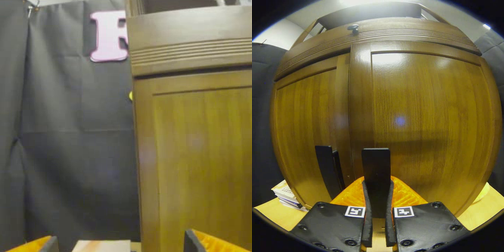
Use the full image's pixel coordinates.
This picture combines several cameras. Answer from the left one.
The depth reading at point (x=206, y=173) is 0.415 m.
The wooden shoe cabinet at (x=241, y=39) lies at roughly 0.410 m from the camera.
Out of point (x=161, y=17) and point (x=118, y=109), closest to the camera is point (x=161, y=17).
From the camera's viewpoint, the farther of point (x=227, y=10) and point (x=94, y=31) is point (x=94, y=31).
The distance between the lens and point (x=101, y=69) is 1.156 m.
